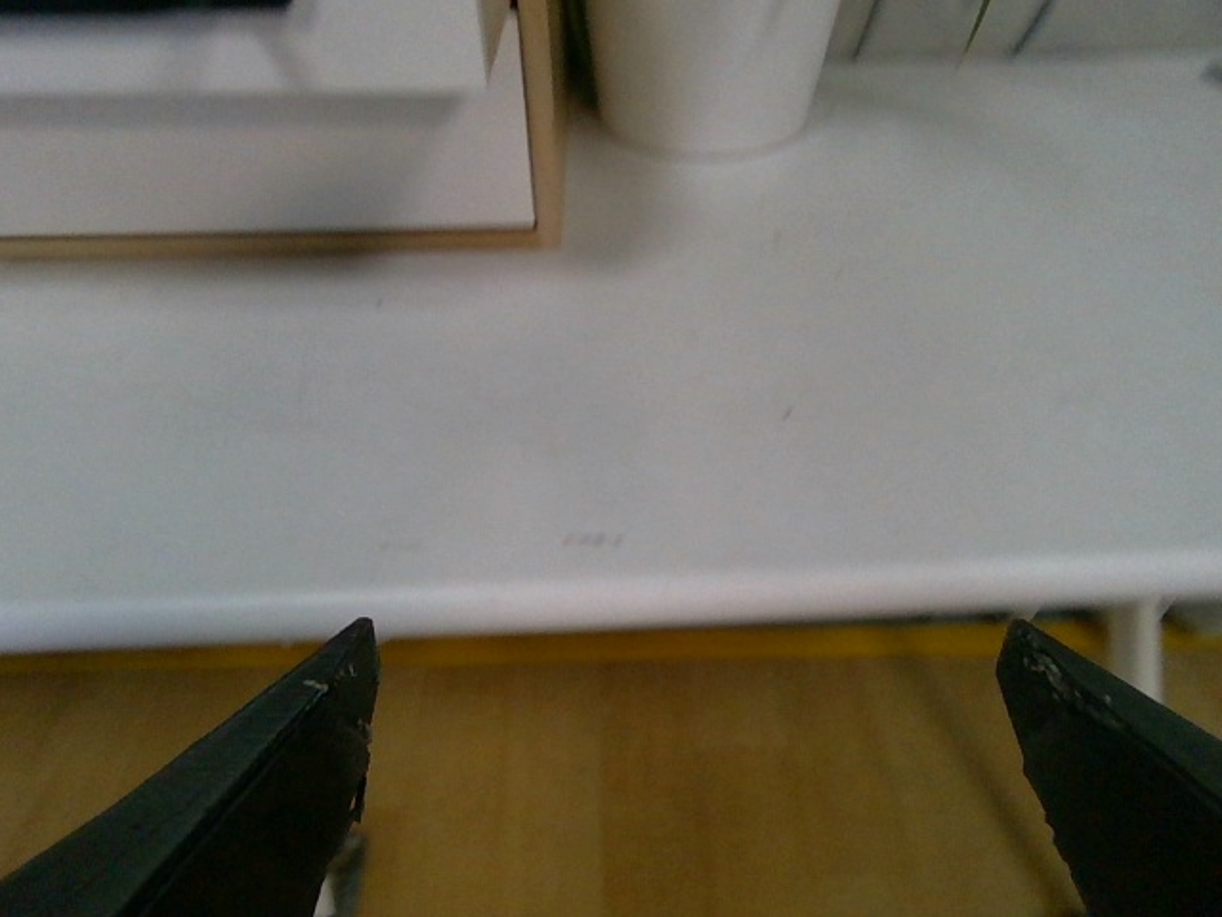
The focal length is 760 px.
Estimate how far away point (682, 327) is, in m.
0.361
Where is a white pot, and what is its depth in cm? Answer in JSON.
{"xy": [701, 77], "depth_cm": 43.5}
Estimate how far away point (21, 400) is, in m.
0.333
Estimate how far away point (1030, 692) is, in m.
0.093
